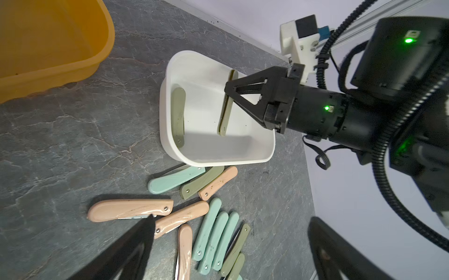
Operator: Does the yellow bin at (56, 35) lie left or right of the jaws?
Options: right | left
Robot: left
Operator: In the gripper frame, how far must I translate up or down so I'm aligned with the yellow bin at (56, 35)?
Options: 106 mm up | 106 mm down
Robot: 106 mm up
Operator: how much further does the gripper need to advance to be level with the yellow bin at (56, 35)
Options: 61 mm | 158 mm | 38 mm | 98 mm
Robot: 158 mm
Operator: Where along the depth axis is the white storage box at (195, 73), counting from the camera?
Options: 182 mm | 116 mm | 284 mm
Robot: 284 mm
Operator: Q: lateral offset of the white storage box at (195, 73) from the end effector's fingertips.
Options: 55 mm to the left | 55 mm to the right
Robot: 55 mm to the left
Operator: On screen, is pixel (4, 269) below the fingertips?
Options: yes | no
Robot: yes
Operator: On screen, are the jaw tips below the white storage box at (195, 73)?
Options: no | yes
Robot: yes
